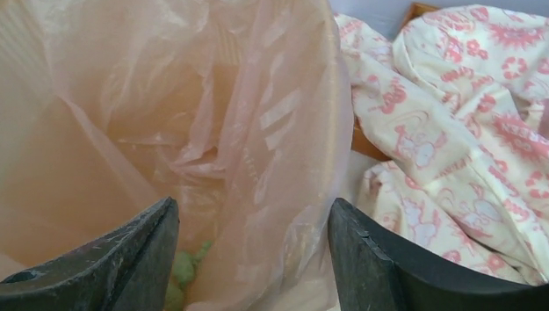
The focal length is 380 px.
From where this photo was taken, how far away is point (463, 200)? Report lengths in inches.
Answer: The camera is 15.3 in from point (463, 200).
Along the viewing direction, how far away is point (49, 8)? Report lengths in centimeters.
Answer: Approximately 24.8 cm.
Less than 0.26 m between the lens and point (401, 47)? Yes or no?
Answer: No
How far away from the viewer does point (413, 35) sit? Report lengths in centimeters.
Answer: Somewhere near 49.6 cm.
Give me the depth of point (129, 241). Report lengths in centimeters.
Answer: 9.5 cm.
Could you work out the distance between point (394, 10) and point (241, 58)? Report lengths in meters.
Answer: Estimated: 0.424 m.
